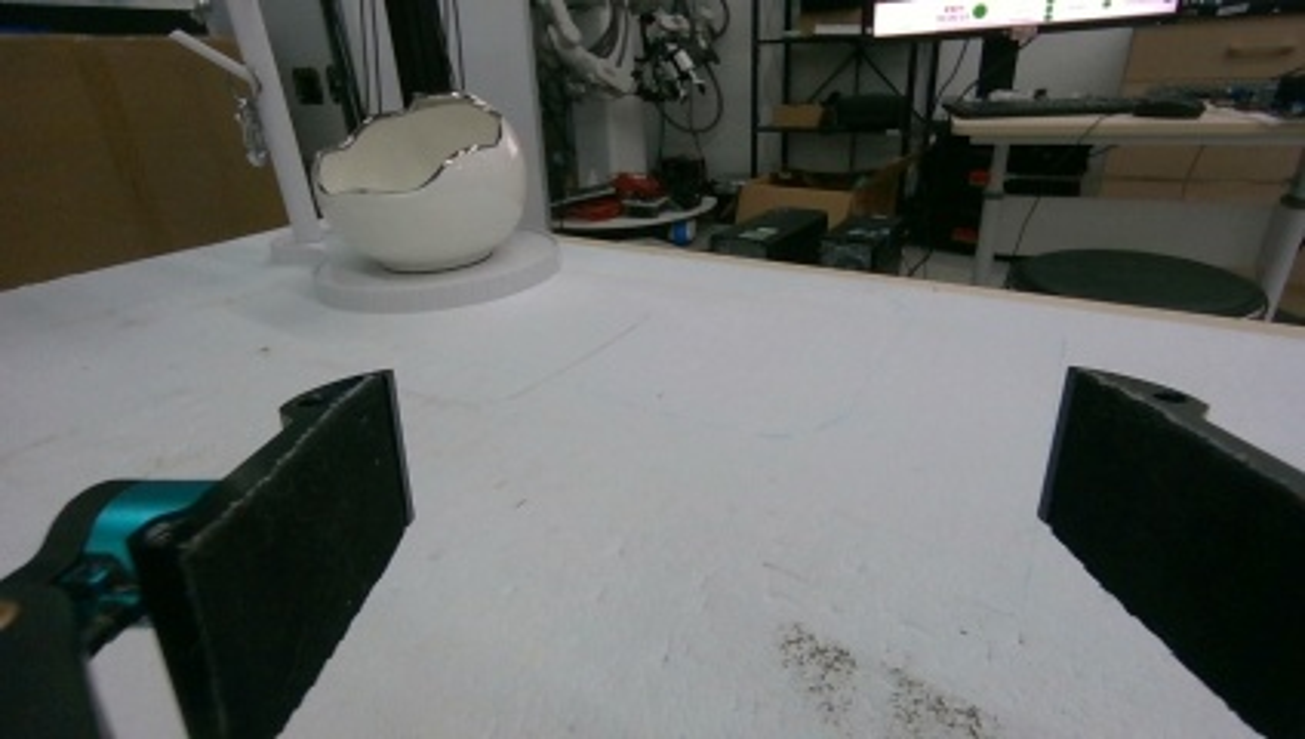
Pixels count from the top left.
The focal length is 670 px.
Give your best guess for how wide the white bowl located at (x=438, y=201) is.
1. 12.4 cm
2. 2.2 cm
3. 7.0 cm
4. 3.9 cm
1
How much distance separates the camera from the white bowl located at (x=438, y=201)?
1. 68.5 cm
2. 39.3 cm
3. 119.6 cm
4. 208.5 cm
2
